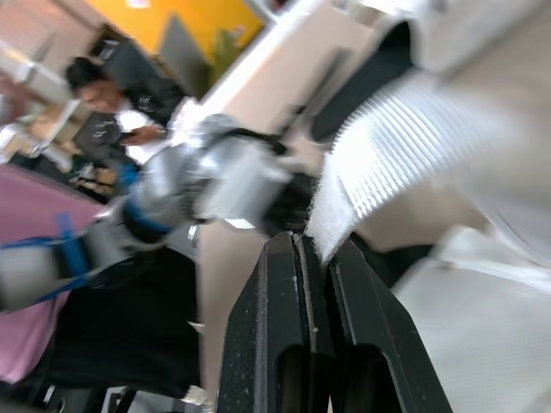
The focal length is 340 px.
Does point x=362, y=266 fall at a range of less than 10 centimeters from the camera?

Yep.

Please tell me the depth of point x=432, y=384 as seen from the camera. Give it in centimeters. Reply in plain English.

Estimated at 5.6 centimeters.

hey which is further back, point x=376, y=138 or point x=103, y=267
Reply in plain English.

Point x=103, y=267 is farther.

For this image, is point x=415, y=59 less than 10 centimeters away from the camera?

Nope.

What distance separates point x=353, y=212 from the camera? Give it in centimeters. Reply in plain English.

Close to 6.7 centimeters.

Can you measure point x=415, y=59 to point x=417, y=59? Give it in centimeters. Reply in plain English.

Around 0.6 centimeters, point to point.

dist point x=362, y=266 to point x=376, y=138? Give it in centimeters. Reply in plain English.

Straight line: 2.6 centimeters.

